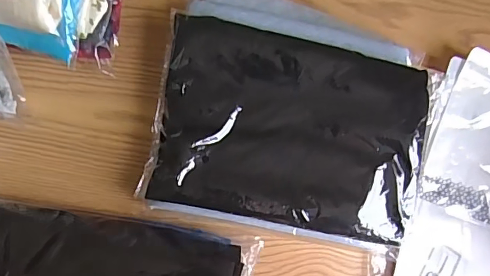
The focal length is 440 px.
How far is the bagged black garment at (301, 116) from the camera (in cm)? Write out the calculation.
Edges: (158, 106), (419, 159)
True size ≈ 27.0 cm
Size in the image = √((419 − 158)² + (159 − 106)²) = 266 px
Distance from the camera = focal length × true size / size in the image = 440 × 27.0 / 266 = 44.7 cm
